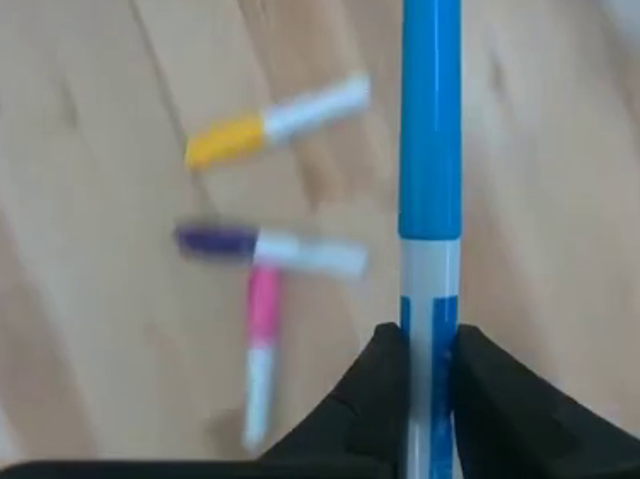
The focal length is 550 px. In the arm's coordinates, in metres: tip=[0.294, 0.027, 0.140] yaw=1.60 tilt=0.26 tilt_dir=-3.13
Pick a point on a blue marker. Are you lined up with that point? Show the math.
Blue marker: pixel (429, 229)
Spot straight below the gripper: (397, 257)
Offset right in the image ≈ -0.001 m
Offset up in the image ≈ 0.023 m
Image right, in the arm's axes = (cos(yaw), sin(yaw)) = (cos(1.60), sin(1.60)) = (-0.029, 1.000)
Image up, in the arm's axes = (-sin(yaw), cos(yaw)) = (-1.000, -0.029)
Move = offset right * image right + offset up * image up = -0.001 * (-0.029, 1.000) + 0.023 * (-1.000, -0.029) = (-0.023, -0.002) m
Target = tip + move = (0.294, 0.027) + (-0.023, -0.002) = (0.271, 0.025) m
Length of the move = sqrt((-0.023)^2 + (-0.002)^2) = 0.023 m
Lined up (within 0.02 m)? 0.023 >= 0.02, so no
